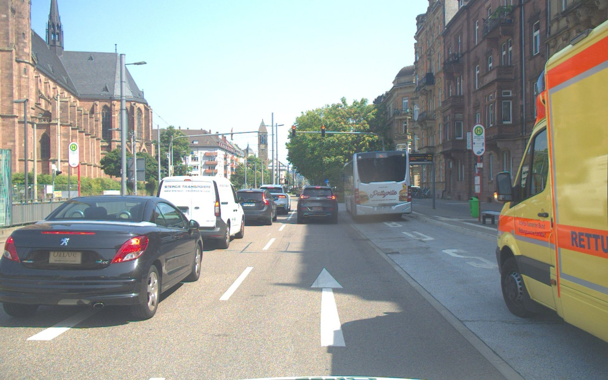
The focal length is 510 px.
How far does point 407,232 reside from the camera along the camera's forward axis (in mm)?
17236

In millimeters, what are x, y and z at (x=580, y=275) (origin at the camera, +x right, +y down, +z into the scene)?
(2339, 728, 4409)

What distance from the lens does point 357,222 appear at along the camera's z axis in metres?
23.4

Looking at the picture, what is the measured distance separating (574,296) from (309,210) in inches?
706

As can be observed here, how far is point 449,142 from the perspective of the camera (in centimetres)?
4497

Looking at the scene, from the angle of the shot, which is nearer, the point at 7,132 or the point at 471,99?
the point at 471,99

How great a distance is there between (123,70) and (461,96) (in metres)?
27.9

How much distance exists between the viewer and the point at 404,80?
3068 inches

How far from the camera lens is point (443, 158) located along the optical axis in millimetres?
51821

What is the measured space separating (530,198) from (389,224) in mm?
15668

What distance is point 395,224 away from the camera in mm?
21124

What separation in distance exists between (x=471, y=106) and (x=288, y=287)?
3822cm

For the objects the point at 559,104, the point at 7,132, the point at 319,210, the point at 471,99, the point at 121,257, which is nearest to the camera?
the point at 559,104

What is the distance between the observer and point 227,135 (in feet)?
130

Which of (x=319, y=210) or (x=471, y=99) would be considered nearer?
(x=319, y=210)

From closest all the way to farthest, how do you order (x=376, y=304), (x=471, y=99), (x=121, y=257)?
(x=121, y=257) < (x=376, y=304) < (x=471, y=99)

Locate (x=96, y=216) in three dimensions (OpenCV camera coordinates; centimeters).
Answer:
(-239, 31, 575)

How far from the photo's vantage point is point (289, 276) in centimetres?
902

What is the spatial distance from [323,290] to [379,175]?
1522 cm

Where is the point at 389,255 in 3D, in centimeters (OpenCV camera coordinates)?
(188, 153, 1198)

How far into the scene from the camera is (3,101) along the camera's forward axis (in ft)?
240

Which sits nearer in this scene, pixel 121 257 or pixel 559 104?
pixel 559 104

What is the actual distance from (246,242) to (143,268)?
922 cm
